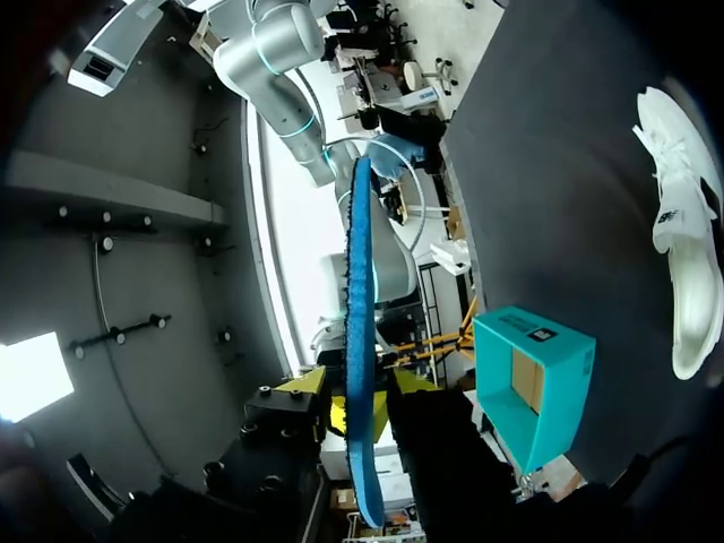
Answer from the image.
Input: What distance is the spot at (180, 147) from the camera at?
A. 7.1 ft
B. 10.9 ft
Output: A
Input: For the spot at (439, 267) and the spot at (431, 173), which is farther from the camera?
A. the spot at (439, 267)
B. the spot at (431, 173)
Output: A
Input: In this picture, how far from the camera is the spot at (281, 197)?
A. 21.1 ft
B. 10.4 ft
Output: B
Input: How far is the spot at (417, 105) from where the picture was taken?
A. 18.9 ft
B. 7.5 ft
C. 4.7 ft
D. 11.9 ft
Output: B
Input: For this image, determine the depth of the spot at (448, 236).
A. 15.3 ft
B. 36.5 ft
C. 23.6 ft
D. 9.9 ft
Output: D
Input: Find out if the spot at (427, 319) is farther than 5 ft from the camera
A. No
B. Yes
Output: B
Input: I'd like to know the distance between the spot at (439, 267) and the spot at (431, 173).
A. 2.0 ft
B. 9.3 ft
C. 4.3 ft
D. 0.9 ft
Output: C
